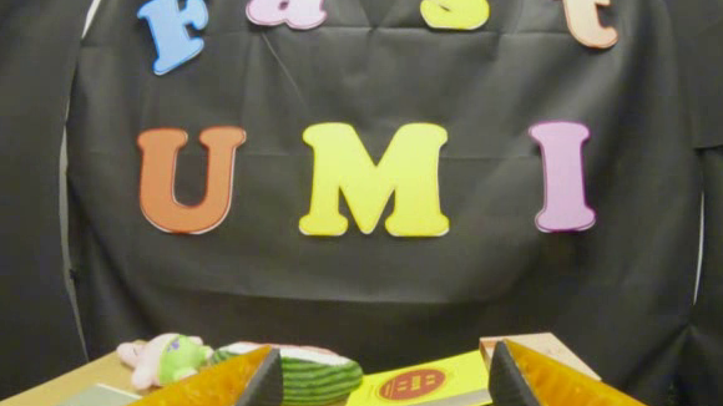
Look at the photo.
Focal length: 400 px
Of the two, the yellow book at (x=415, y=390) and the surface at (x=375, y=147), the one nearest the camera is the yellow book at (x=415, y=390).
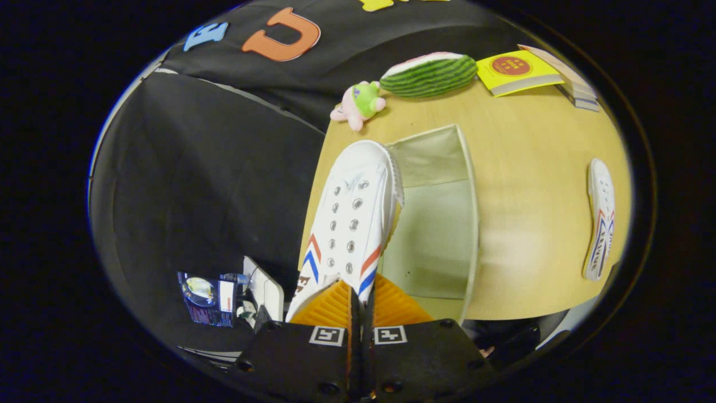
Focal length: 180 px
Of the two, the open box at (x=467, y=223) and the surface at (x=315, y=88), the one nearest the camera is the open box at (x=467, y=223).
